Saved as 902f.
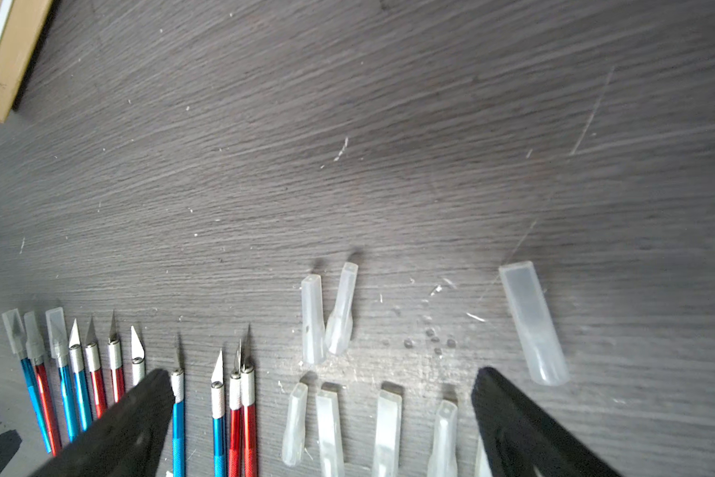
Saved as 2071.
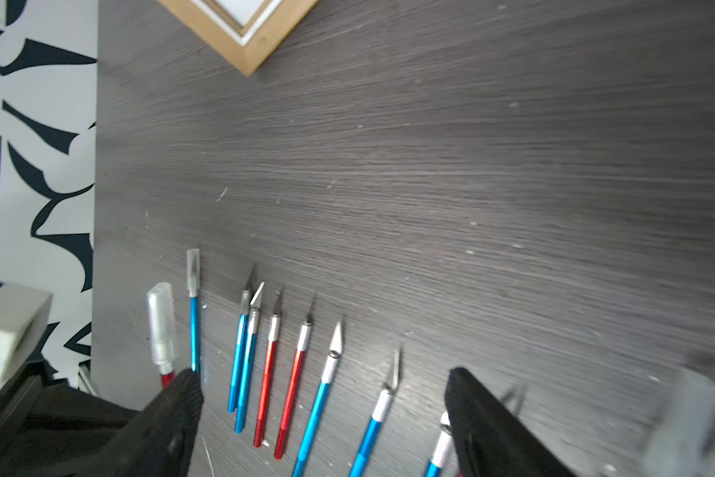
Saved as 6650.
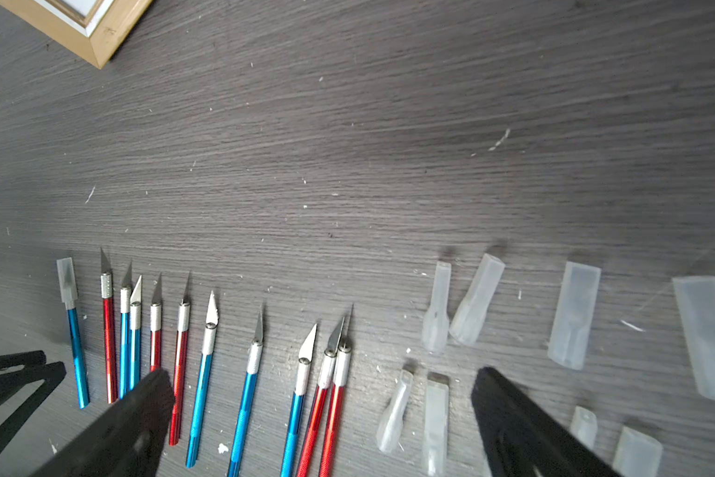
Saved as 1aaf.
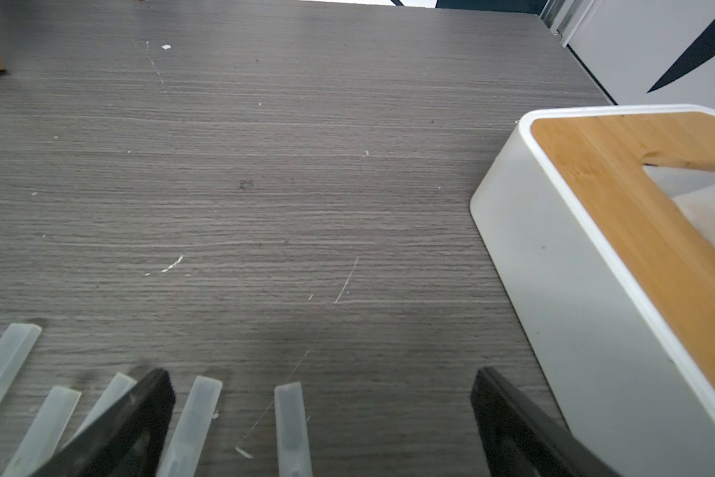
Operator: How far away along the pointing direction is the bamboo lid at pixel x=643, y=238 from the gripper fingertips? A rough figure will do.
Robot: roughly 4 centimeters
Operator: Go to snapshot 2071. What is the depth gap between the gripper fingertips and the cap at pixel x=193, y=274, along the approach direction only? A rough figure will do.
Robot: roughly 21 centimeters
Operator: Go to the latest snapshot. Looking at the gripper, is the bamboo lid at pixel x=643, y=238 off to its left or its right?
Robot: right
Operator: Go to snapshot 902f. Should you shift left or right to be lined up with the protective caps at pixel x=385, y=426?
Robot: right
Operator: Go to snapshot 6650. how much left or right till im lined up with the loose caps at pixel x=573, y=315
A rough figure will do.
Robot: 10 centimeters to the right
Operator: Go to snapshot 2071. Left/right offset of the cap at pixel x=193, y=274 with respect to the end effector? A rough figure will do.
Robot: 15 centimeters to the left
